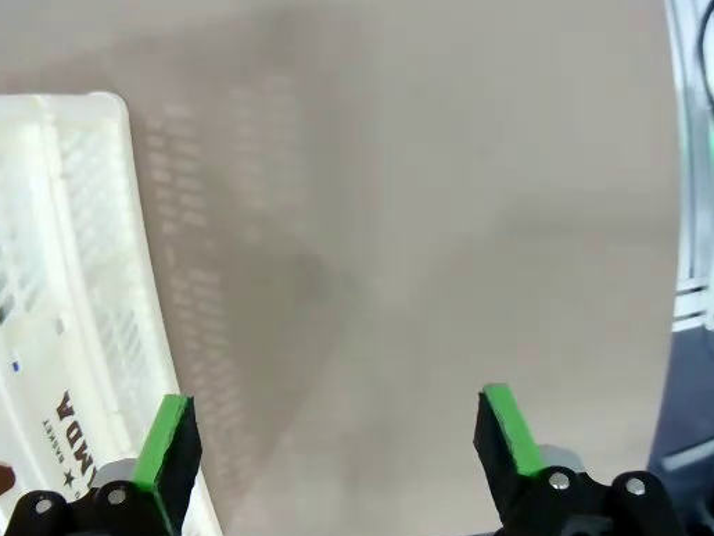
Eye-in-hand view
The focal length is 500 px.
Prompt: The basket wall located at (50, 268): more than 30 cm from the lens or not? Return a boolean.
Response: false

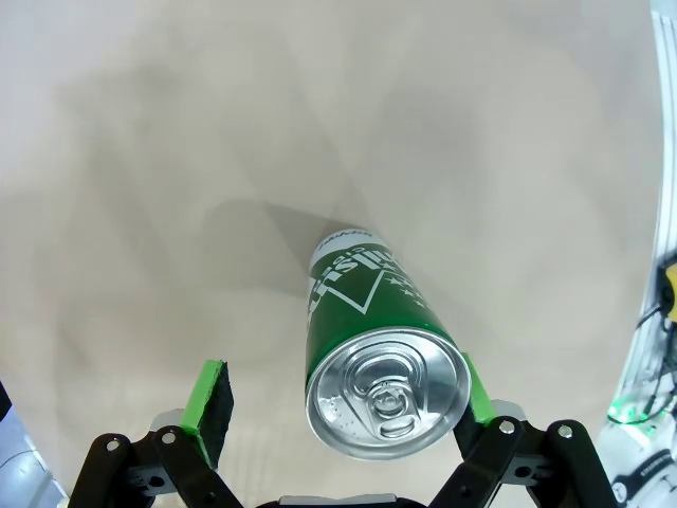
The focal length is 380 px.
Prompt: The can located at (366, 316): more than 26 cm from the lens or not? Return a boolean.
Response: false

